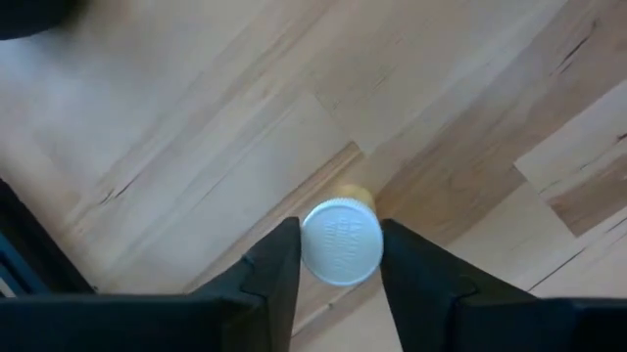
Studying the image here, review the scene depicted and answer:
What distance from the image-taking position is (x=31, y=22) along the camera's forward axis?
15.5cm

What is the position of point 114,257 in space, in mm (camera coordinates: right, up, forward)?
(-125, -49, 195)

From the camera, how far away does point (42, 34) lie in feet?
0.605

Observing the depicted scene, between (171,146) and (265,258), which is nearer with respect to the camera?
(265,258)

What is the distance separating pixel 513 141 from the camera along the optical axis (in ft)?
0.487

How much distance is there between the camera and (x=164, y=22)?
0.171 meters

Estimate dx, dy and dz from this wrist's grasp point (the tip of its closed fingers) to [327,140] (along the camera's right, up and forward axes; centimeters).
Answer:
(-0.4, 3.9, 5.5)

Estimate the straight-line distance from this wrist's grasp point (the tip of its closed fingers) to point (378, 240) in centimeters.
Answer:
1.6

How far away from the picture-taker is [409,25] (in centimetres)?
15.0

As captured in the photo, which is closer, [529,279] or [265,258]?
[265,258]

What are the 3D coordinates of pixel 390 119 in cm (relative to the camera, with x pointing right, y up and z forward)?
(3.7, 2.9, 15.8)

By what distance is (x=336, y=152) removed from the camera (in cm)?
16.4

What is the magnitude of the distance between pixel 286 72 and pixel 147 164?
0.097 metres

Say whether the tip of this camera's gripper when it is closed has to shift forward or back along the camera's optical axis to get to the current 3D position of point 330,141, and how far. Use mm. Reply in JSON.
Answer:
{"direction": "forward", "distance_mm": 55}

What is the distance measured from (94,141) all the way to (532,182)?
0.239 meters

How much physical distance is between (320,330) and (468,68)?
0.157 meters

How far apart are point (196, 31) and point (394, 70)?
4.20 inches

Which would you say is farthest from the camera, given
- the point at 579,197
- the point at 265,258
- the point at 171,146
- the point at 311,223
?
the point at 171,146

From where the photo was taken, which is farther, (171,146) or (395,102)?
(171,146)

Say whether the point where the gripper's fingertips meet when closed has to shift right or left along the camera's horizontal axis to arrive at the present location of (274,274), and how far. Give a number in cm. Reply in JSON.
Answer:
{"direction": "left", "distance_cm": 1.9}

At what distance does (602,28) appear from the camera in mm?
137

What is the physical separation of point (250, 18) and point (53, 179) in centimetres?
15.7

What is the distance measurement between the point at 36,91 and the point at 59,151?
38 millimetres

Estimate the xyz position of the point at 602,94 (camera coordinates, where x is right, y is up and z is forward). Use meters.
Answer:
(0.128, 0.038, 0.140)

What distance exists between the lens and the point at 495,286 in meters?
0.062

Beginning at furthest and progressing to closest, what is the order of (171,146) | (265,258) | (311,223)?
(171,146), (311,223), (265,258)

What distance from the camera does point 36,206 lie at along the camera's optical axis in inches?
7.85
